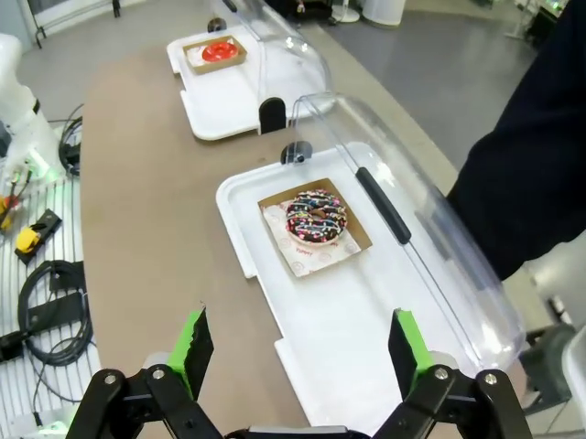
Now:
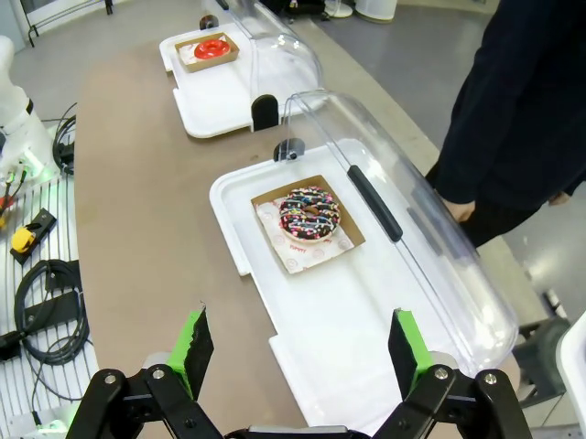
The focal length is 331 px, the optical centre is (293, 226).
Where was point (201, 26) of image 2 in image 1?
[209, 29]
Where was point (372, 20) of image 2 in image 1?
[379, 25]
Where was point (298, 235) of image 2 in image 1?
[305, 238]
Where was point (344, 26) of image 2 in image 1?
[351, 30]
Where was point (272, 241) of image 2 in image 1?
[278, 244]
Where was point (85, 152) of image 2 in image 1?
[91, 153]
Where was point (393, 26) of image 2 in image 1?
[400, 31]
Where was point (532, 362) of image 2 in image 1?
[537, 369]
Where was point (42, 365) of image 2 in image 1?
[45, 366]
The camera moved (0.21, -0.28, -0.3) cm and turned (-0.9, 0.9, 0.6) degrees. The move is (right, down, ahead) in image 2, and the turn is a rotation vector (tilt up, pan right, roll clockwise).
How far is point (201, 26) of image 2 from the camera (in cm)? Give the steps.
Same point in image 1: (209, 29)
Lens distortion: too large to triangulate
Depth by eye ~ 80.8 cm
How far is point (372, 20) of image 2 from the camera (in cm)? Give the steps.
Same point in image 1: (379, 25)
Lens distortion: too large to triangulate
Depth by eye ~ 276.3 cm
